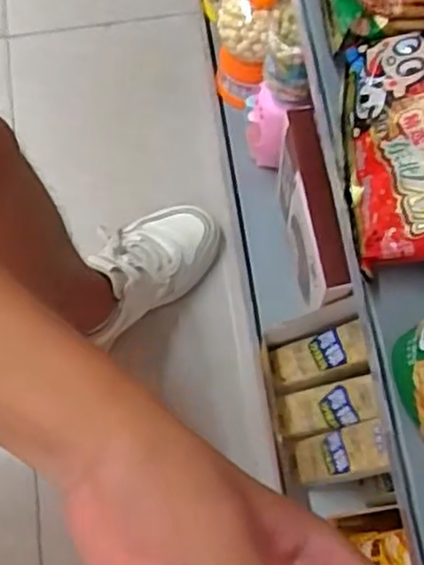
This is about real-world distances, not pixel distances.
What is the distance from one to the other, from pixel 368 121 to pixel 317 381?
26.7cm

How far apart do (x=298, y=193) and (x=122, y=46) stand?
47.6 cm

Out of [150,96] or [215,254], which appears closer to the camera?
[215,254]

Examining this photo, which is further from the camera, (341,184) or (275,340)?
(275,340)

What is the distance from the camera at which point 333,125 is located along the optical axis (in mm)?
525

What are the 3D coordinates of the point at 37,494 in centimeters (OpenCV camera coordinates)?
(-20.7, 25.1, 78.7)

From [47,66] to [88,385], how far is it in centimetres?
84.0

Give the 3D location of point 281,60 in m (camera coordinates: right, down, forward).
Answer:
(0.065, -0.208, 0.678)

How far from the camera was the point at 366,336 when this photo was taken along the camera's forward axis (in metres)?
0.63

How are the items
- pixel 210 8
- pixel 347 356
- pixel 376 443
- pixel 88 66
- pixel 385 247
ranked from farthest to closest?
1. pixel 88 66
2. pixel 210 8
3. pixel 347 356
4. pixel 376 443
5. pixel 385 247

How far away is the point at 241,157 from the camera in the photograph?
31.58 inches

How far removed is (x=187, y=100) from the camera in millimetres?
960

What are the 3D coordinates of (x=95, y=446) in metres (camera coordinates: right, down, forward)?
(-0.042, 0.058, 0.239)

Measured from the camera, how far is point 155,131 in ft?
3.13

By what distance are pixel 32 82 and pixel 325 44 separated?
1.871 ft

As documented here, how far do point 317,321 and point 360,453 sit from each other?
136 millimetres

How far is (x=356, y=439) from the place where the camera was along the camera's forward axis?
0.59 meters

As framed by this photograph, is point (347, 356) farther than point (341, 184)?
Yes

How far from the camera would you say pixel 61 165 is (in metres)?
0.95

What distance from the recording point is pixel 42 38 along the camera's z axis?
102.5 centimetres

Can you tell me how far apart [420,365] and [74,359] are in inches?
9.41

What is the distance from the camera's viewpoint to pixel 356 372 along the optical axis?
0.63m

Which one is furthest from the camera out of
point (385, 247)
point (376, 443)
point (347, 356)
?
point (347, 356)
